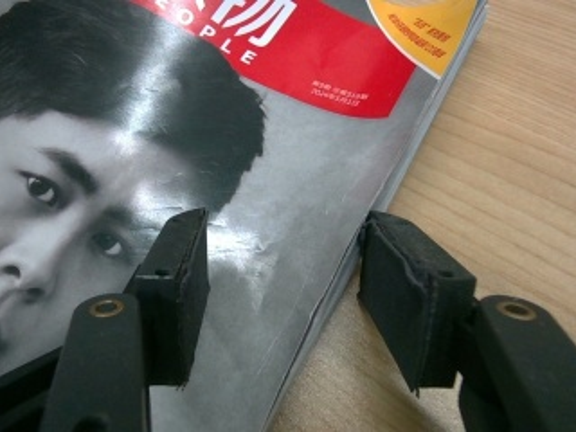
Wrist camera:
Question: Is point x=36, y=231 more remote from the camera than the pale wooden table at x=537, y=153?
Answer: no

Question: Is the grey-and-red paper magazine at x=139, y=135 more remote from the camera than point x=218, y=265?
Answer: yes

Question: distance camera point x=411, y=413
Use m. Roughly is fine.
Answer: 0.10

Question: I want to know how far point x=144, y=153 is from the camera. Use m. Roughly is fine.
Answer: 0.11

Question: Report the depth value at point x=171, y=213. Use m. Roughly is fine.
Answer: 0.10

